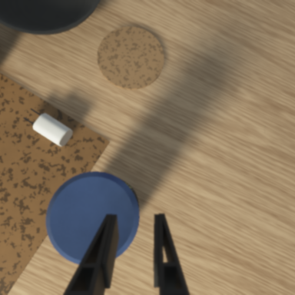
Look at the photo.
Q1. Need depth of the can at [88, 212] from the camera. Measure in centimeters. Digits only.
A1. 18.4

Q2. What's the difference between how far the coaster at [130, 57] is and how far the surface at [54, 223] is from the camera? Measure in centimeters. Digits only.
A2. 14.8

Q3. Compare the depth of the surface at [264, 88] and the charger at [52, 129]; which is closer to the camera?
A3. charger at [52, 129]

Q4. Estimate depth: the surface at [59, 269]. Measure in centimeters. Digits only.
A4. 29.1

